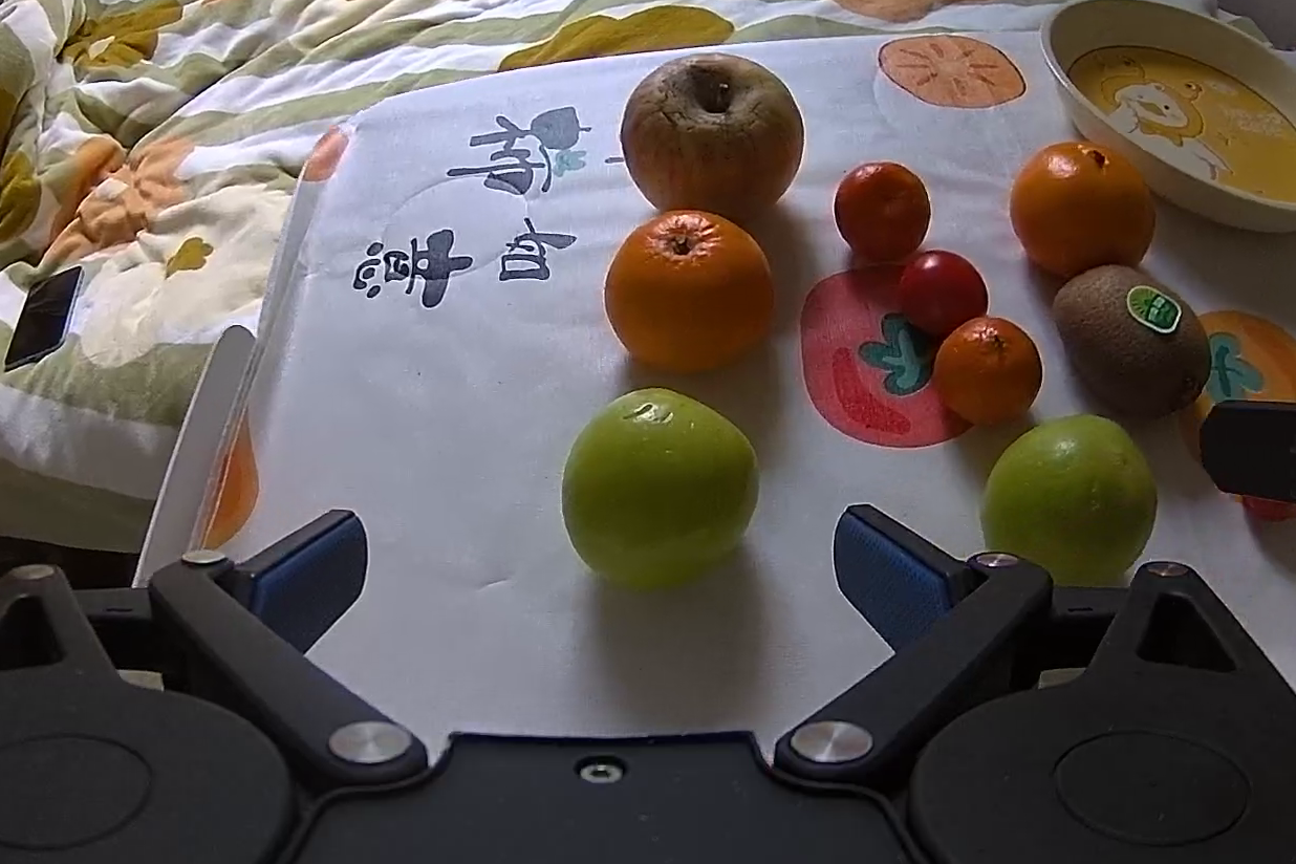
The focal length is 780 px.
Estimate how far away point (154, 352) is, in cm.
59.2
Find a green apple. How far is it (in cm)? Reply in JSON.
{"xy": [660, 484], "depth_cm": 20.2}
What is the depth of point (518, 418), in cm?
27.6
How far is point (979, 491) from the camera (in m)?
0.227
